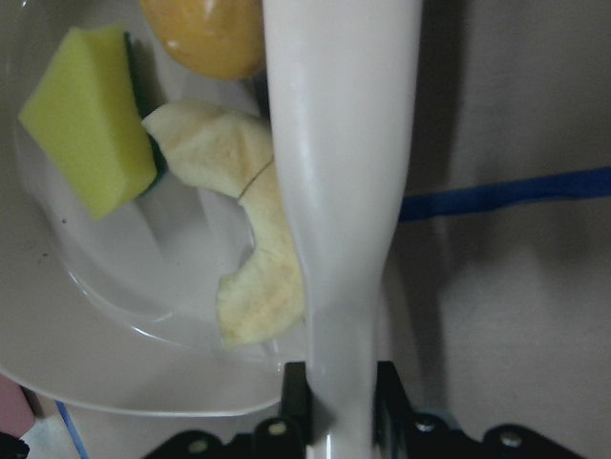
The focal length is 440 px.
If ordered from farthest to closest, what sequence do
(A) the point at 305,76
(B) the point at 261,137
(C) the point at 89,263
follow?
(C) the point at 89,263 → (B) the point at 261,137 → (A) the point at 305,76

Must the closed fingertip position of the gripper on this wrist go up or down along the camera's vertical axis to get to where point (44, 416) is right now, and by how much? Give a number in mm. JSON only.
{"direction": "down", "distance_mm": 91}

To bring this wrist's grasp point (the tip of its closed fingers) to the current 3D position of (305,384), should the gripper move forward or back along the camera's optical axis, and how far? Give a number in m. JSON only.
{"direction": "back", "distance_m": 0.020}

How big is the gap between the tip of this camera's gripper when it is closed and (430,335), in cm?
5.3

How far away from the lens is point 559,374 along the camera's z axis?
174mm

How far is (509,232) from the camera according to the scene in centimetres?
16.5

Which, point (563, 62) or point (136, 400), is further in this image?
point (136, 400)

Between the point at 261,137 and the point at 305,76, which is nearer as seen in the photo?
the point at 305,76

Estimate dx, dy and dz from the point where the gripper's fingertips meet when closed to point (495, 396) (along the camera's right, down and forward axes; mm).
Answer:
(68, 12, 28)

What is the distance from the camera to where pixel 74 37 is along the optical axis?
177 millimetres

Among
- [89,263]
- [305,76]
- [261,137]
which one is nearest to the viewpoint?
[305,76]

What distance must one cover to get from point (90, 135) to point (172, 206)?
4.9 centimetres

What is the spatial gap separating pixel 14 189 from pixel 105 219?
0.167 feet

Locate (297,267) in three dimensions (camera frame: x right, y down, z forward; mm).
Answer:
(-5, 15, 162)

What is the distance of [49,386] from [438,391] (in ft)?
0.584

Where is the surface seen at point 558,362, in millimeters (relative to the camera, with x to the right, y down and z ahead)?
(98, 54, 173)

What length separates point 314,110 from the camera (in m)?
0.111

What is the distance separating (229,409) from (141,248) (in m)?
0.095

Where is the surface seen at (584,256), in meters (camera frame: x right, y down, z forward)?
(0.098, 0.011, 0.157)

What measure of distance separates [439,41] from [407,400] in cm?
11.8

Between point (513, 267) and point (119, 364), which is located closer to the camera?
point (513, 267)

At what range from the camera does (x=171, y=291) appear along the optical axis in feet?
0.775

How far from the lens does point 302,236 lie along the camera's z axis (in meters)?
0.127

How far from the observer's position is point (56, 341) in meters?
0.221

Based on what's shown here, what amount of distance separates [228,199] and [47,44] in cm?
12.2

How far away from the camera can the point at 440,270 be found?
180mm

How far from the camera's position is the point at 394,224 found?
125 millimetres
